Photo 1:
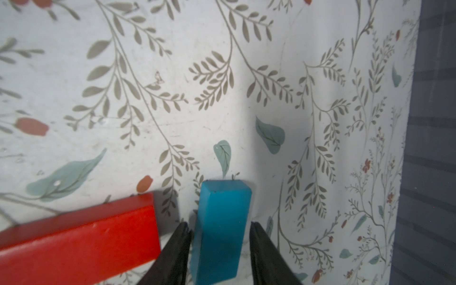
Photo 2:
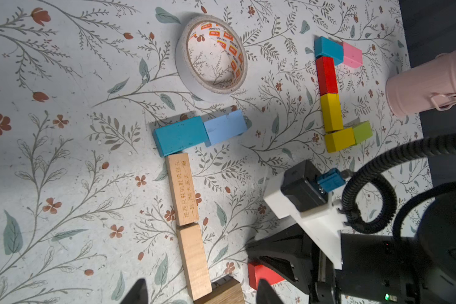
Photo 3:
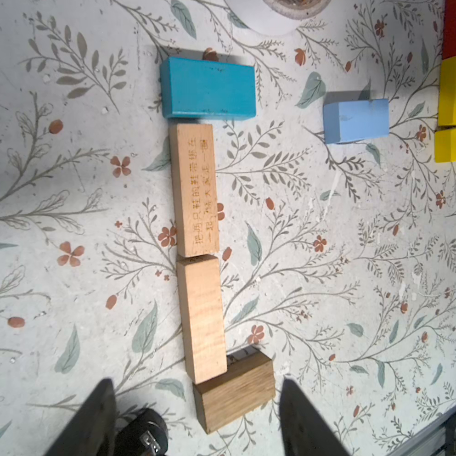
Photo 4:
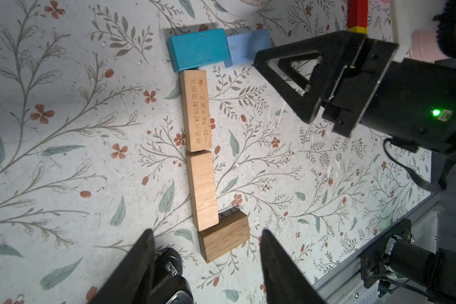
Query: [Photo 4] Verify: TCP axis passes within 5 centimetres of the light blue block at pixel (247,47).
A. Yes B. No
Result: B.
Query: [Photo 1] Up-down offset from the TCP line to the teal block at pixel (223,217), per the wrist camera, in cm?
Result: up: 0.7 centimetres
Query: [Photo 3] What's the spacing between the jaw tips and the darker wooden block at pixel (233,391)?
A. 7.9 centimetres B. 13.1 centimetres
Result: B.
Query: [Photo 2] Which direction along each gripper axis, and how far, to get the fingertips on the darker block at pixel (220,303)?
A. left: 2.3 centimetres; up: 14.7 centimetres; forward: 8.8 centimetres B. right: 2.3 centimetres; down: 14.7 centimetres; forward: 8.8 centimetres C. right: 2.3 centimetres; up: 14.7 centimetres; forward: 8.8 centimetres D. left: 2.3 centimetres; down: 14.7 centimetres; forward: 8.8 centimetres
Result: B.
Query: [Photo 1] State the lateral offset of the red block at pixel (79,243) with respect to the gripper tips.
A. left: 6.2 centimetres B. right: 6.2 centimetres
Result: A.
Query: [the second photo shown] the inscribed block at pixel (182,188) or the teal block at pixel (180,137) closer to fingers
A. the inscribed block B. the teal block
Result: A.
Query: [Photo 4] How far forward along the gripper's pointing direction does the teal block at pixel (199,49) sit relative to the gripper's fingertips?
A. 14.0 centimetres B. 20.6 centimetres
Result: A.
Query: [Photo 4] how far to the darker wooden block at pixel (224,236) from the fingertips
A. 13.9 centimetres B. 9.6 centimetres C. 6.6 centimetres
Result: A.
